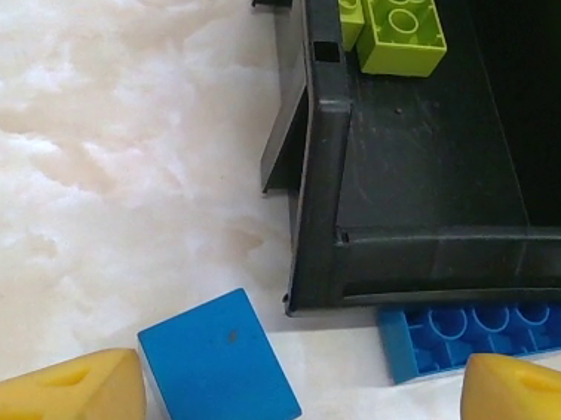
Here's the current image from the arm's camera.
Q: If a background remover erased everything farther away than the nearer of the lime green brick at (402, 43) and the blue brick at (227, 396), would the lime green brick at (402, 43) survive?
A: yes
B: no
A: B
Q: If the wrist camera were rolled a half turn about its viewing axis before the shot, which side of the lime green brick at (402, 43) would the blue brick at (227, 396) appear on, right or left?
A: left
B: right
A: B
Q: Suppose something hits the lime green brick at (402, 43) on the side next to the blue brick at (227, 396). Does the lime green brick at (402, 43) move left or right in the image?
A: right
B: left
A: A
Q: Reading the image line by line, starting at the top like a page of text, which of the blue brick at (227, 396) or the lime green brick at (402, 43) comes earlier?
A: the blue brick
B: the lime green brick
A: B
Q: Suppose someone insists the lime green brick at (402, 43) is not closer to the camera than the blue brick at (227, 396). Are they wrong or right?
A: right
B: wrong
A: A
